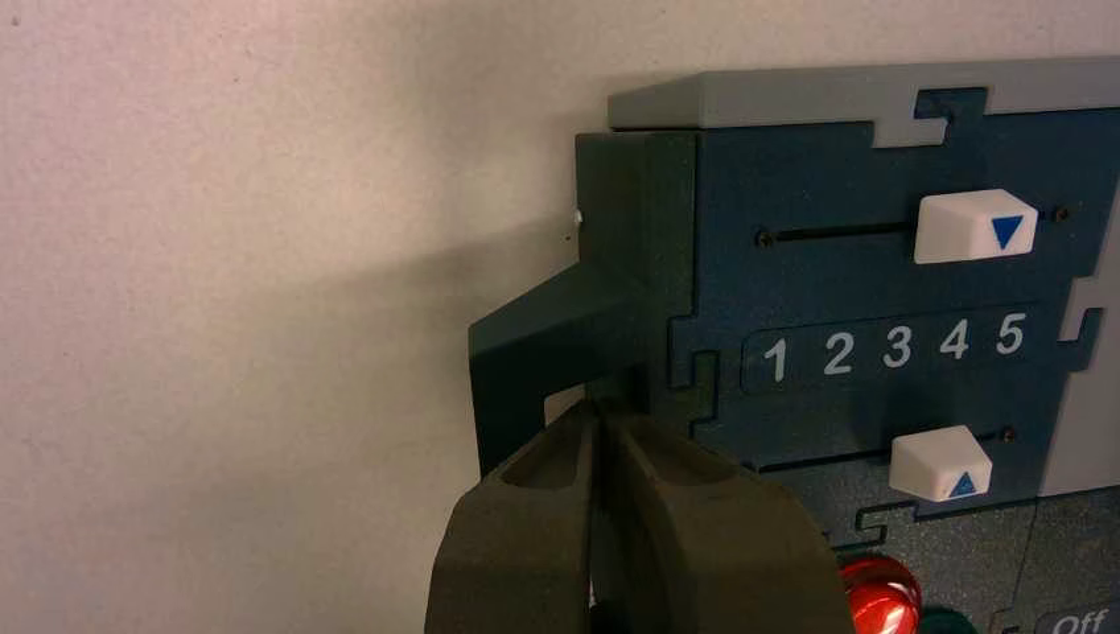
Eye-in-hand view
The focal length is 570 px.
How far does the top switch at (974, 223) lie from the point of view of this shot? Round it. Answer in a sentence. The top switch at (974, 223) lies at roughly 11 centimetres from the camera.
